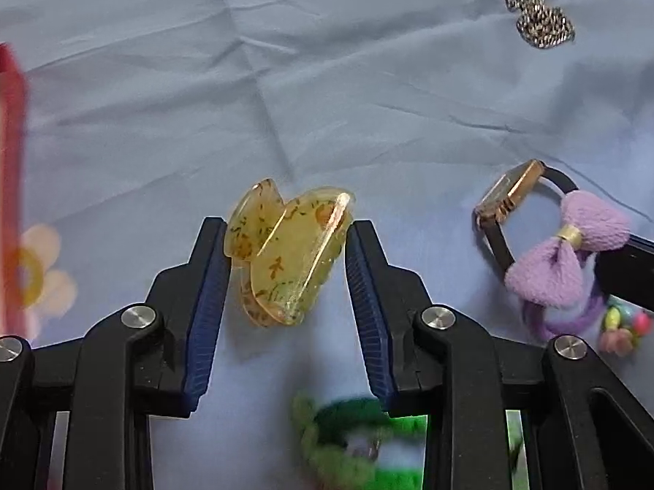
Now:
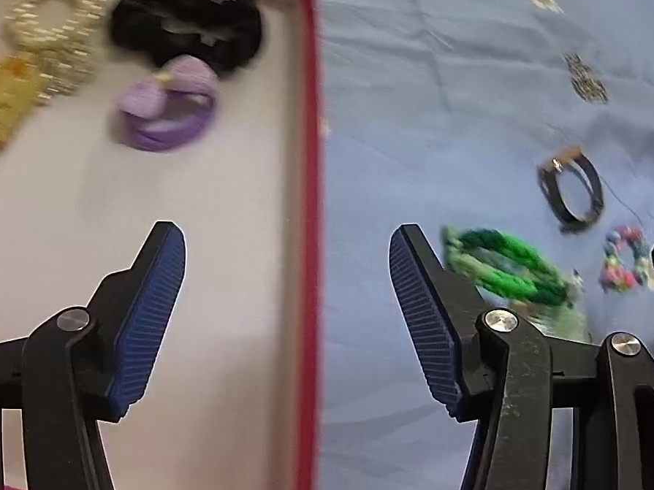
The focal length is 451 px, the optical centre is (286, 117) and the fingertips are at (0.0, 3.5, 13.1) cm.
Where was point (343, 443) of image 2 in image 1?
out of view
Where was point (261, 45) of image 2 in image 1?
out of view
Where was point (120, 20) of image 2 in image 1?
out of view
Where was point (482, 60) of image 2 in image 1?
[352, 52]
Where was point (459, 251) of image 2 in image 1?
[316, 442]
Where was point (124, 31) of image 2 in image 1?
out of view
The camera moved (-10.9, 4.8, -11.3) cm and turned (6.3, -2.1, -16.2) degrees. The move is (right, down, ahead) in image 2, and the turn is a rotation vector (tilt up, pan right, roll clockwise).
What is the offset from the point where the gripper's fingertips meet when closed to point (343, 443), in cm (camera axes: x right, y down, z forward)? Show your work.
Same point in image 1: out of view, so can't triangulate
Depth ~ 15.8 cm
Right of the camera ~ 2.5 cm
Down from the camera ~ 14.2 cm
From the fingertips = (right, down, depth) - fingertips = (2.5, 14.2, 15.8) - (0.0, 3.5, 13.1) = (2.5, 10.7, 2.7) cm
Between the fingers? no
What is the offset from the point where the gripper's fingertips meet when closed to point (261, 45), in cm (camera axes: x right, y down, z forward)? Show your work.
Same point in image 1: out of view, so can't triangulate
Depth ~ 24.8 cm
Right of the camera = (x - centre x) * depth / focal length = (261 - 286) * 24.8 / 451 = -1.4 cm
Down from the camera = (y - centre y) * depth / focal length = (45 - 117) * 24.8 / 451 = -4.0 cm
From the fingertips = (right, down, depth) - fingertips = (-1.4, -4.0, 24.8) - (0.0, 3.5, 13.1) = (-1.4, -7.5, 11.7) cm
Between the fingers? no
